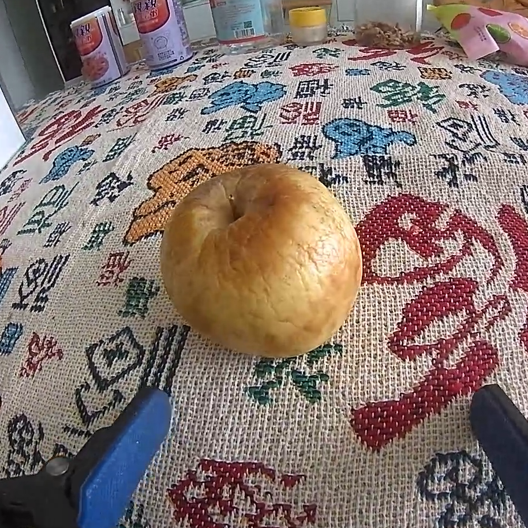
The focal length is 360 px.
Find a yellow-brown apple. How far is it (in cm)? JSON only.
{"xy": [262, 268], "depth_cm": 8.8}
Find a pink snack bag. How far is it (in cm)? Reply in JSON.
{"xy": [483, 31], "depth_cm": 27.3}
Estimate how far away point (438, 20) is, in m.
0.340
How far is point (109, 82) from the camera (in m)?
0.383
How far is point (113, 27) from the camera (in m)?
0.338
